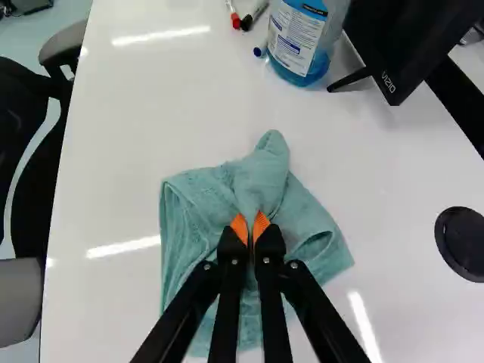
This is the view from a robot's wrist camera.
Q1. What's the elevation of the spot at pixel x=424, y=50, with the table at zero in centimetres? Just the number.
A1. 10.1

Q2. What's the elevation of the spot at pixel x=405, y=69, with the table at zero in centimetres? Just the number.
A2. 7.7

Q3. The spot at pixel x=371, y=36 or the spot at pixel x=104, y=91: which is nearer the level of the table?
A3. spot at pixel x=104, y=91

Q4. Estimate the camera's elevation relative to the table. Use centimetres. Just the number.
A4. 21.2

